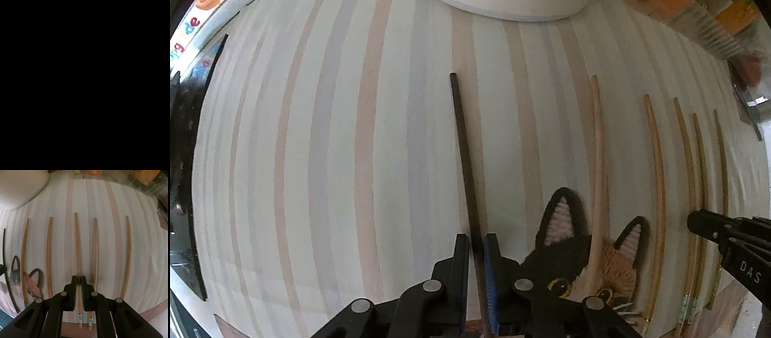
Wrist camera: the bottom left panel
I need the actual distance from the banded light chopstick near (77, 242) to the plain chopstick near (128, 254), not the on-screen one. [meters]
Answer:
approximately 0.084 meters
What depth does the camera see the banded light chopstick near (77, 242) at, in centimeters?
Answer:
approximately 12.1 centimeters
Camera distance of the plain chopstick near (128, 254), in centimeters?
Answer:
approximately 11.3 centimeters
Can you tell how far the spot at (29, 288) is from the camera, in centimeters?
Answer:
approximately 12.2 centimeters
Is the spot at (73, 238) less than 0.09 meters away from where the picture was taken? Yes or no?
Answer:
no
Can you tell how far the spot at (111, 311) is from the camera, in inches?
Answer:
approximately 2.4 inches
